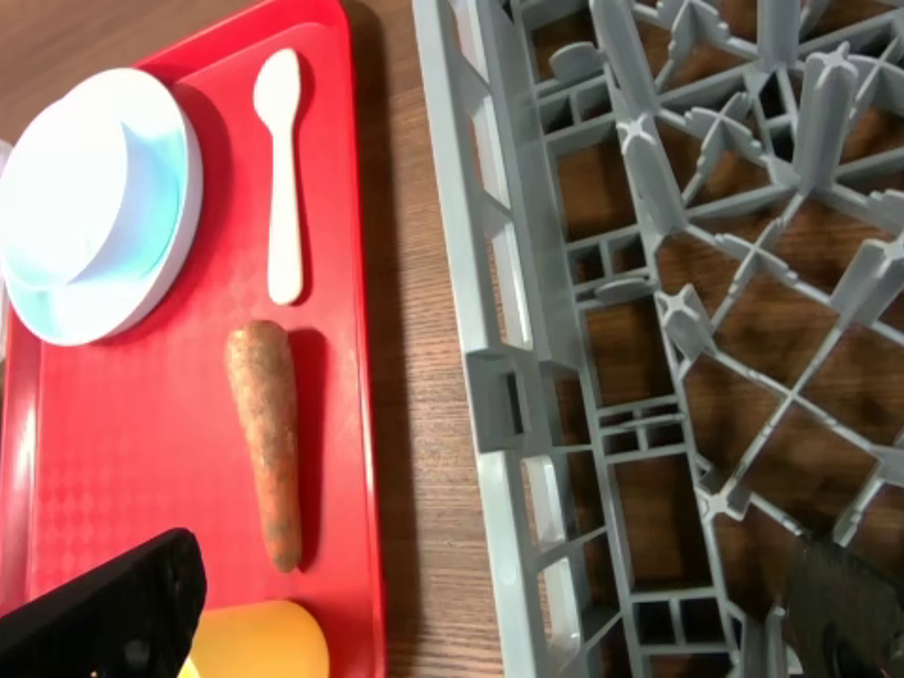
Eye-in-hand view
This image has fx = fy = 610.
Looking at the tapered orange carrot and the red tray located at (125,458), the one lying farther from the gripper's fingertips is the red tray.
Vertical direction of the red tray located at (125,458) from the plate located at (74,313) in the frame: down
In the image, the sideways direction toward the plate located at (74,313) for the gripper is left.
